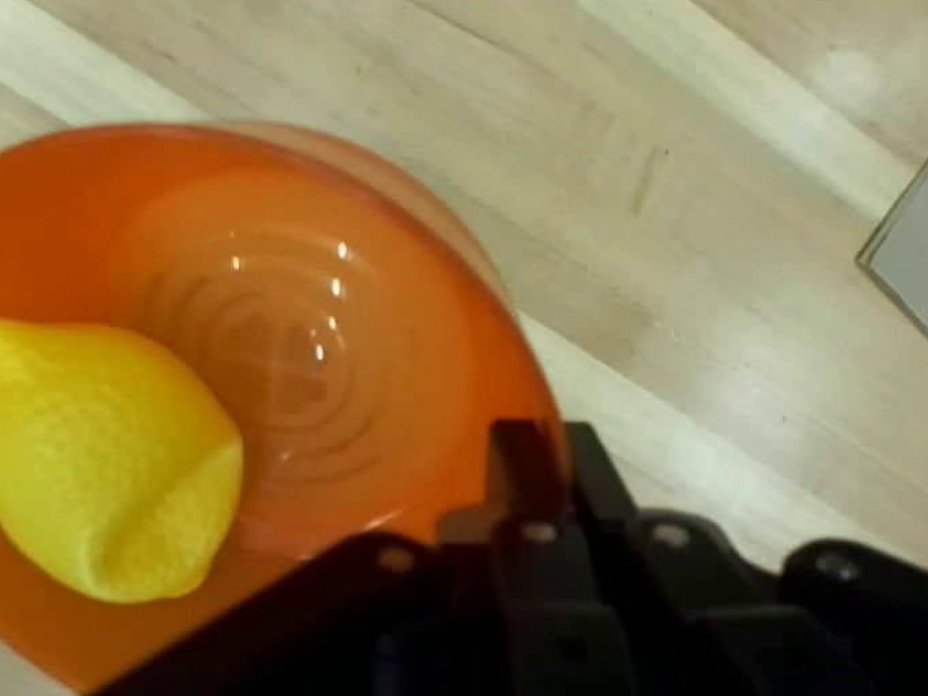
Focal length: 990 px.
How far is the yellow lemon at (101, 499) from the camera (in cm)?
17.9
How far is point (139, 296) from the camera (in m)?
0.191
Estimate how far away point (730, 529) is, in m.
0.381
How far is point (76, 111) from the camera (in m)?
0.316
